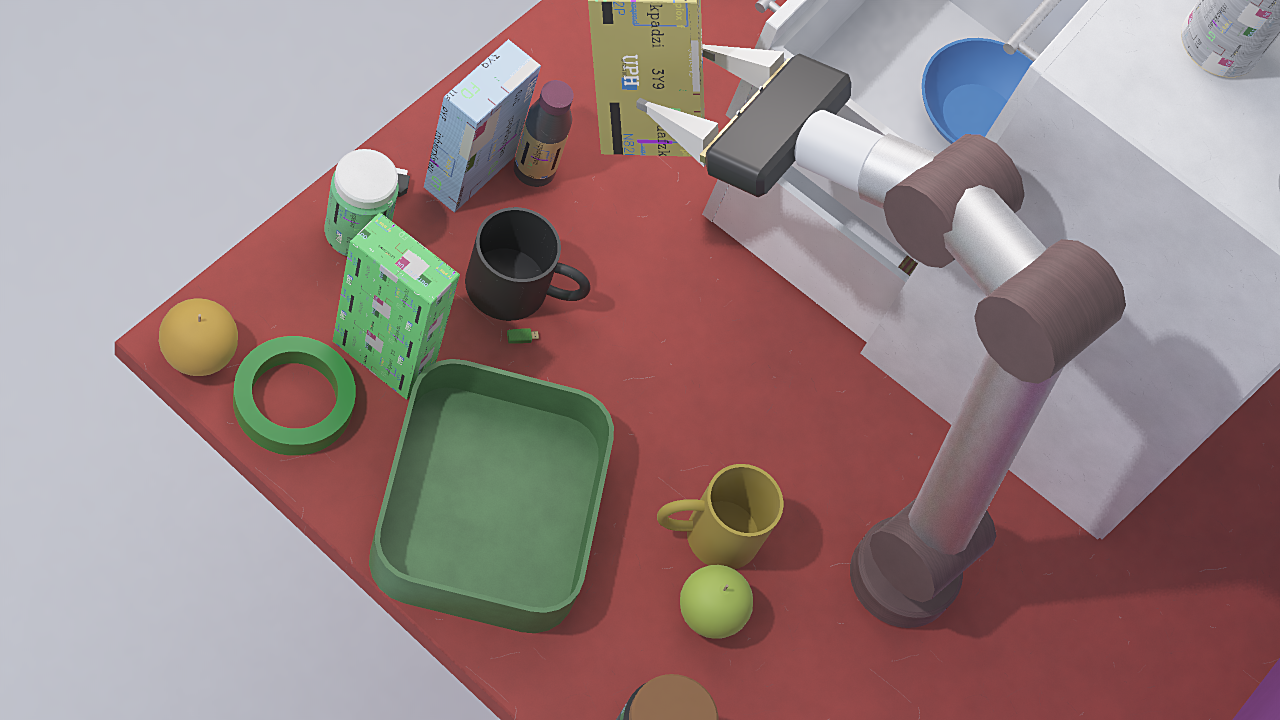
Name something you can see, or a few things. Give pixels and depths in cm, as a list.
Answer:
- bin (492,496): 196.5 cm
- mug (517,265): 207.4 cm

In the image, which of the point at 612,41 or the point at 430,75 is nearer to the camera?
the point at 612,41

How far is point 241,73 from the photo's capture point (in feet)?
9.86

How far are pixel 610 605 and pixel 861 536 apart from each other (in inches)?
9.83

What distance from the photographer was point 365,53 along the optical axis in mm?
3059

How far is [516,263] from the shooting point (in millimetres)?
2075

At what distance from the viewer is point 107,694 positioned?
2.59 meters

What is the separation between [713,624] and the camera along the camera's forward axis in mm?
1907

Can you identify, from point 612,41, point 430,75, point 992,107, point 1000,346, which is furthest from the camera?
point 430,75

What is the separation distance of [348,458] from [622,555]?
25.9 cm

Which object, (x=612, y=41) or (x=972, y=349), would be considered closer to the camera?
(x=612, y=41)

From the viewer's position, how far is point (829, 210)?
2168 millimetres

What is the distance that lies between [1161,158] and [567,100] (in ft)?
1.90

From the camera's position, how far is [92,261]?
2833 millimetres

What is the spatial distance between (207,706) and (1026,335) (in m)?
1.36

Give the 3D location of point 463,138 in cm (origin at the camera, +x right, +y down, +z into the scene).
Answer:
(-15.9, -20.0, 198.5)

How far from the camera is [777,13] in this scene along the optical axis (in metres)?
1.88

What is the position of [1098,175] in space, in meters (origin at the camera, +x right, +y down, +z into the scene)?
(0.360, -0.145, 1.728)
